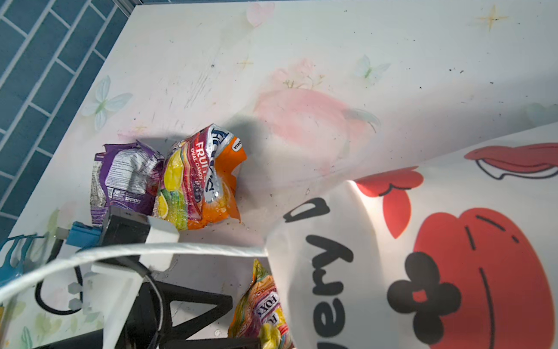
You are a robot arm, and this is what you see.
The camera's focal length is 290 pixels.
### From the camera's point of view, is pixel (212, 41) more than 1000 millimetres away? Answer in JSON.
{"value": false}

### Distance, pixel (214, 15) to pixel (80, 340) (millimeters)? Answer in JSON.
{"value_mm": 510}

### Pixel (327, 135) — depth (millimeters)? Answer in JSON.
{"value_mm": 367}

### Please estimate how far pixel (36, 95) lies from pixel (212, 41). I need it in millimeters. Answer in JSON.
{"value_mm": 346}

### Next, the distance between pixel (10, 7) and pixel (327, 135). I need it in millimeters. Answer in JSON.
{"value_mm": 575}

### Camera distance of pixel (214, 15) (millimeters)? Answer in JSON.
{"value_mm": 564}

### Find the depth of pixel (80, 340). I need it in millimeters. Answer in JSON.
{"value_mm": 212}

